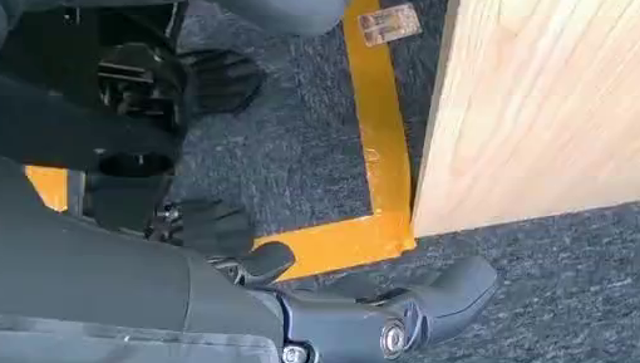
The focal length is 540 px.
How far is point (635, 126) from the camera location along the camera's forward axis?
1.444 feet

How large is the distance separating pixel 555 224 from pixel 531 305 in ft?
0.384

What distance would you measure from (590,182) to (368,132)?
32.8cm

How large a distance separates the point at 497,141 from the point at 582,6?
0.587 feet

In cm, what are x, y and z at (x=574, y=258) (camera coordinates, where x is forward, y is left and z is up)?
(72.5, -34.6, -10.4)

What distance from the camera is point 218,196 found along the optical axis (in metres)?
0.813

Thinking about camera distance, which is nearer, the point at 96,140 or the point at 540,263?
the point at 96,140

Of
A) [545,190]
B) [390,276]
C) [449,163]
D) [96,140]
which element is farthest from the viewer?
[390,276]

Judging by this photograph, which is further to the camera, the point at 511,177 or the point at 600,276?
the point at 600,276

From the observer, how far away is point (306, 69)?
33.65 inches

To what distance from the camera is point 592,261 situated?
2.366 ft

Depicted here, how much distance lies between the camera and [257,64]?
2.796 ft

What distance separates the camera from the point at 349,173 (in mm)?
802

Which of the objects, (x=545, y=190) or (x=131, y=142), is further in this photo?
(x=545, y=190)

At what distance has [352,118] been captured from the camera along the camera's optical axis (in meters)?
0.825

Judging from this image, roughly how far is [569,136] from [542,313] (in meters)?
0.356

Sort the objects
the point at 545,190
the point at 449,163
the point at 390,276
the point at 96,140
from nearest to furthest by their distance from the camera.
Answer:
the point at 96,140
the point at 449,163
the point at 545,190
the point at 390,276

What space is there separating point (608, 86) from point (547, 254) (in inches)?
16.89

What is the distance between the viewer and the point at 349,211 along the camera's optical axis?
78.7 cm

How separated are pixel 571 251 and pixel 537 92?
1.491 feet

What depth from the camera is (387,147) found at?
0.807 metres

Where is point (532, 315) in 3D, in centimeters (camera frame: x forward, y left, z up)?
(71.4, -28.2, -17.7)

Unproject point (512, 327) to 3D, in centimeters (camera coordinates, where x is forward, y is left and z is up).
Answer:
(71.4, -25.4, -19.1)
